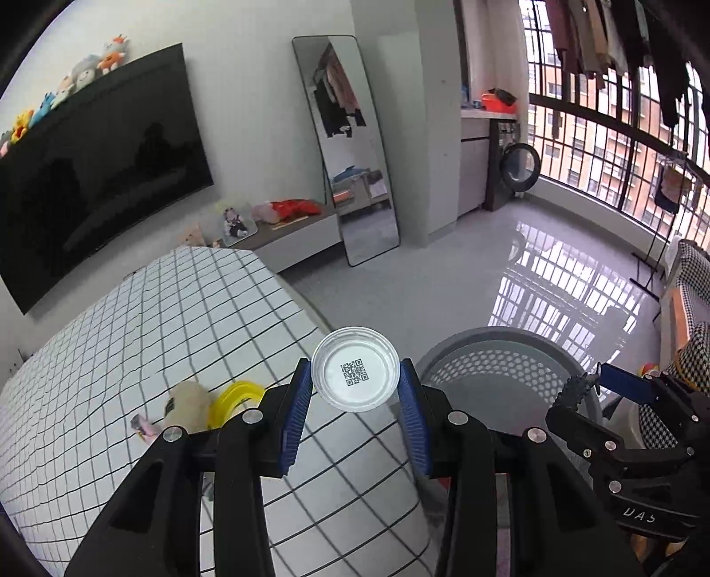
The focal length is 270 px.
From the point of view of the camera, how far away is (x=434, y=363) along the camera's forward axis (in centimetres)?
33.9

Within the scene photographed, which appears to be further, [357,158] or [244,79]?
[357,158]

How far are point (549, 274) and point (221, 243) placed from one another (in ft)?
6.562

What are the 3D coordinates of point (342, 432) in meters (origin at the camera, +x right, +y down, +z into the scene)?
(-0.013, 0.130, 0.238)

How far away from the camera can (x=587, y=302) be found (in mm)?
1236

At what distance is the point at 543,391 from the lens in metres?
0.322

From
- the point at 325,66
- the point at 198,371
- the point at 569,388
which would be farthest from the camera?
the point at 325,66

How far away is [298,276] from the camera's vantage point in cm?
166.5

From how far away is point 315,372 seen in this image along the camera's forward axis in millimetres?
125

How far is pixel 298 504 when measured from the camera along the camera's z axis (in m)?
0.186

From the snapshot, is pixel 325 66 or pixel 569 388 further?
pixel 325 66

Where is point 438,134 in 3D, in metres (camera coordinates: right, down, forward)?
(0.485, -0.951, 1.338)

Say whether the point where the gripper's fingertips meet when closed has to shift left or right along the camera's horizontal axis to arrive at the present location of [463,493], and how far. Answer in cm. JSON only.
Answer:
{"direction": "right", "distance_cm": 2.5}

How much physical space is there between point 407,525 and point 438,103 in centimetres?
172.1

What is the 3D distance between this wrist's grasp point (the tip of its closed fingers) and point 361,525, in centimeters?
16.0

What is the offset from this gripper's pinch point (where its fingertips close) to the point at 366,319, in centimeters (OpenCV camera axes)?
(5.3, 7.6, 121.3)

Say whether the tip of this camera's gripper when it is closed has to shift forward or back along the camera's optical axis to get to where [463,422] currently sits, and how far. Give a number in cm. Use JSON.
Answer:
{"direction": "back", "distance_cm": 5.8}

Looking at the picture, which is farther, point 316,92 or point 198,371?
point 316,92

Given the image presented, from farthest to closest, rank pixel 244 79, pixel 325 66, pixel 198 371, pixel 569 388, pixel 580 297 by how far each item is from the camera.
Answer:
pixel 580 297 → pixel 325 66 → pixel 244 79 → pixel 198 371 → pixel 569 388

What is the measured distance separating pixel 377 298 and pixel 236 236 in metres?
0.830

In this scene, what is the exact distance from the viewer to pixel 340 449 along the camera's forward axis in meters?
0.226

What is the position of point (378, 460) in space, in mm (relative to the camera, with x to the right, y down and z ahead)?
(21, 147, 214)

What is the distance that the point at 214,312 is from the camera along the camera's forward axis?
39.2cm

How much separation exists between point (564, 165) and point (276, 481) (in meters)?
3.186

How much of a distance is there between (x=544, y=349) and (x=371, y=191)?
4.852 ft

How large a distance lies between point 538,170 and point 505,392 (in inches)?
95.50

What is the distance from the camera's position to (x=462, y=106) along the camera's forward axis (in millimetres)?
1749
